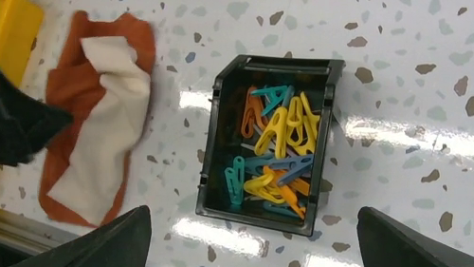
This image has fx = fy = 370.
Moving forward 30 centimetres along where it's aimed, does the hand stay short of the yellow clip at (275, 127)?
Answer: no
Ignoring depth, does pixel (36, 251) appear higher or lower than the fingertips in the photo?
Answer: lower
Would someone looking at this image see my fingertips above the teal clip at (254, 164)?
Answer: no
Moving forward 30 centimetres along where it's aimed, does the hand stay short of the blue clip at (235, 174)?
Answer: no
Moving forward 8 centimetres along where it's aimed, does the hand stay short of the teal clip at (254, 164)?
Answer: yes
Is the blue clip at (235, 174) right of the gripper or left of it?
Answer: left
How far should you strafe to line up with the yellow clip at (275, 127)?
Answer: 2.1 centimetres to the right
